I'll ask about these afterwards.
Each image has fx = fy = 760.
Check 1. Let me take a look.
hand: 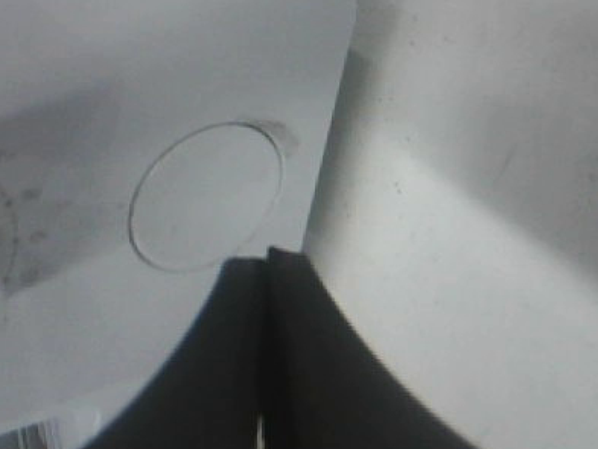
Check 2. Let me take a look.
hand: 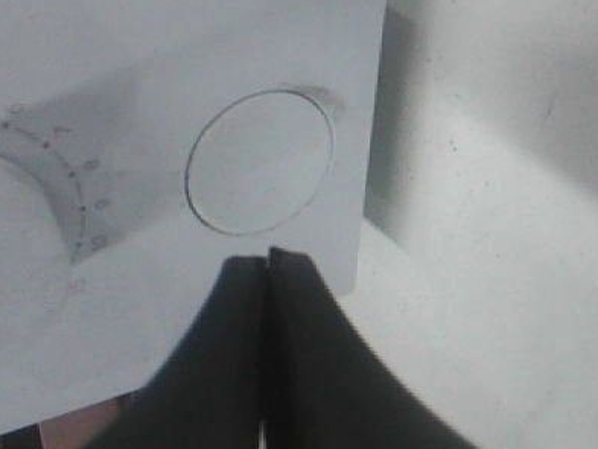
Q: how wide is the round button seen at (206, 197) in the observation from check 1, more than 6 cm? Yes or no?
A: No
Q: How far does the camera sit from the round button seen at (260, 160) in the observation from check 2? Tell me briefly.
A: About 17 cm.
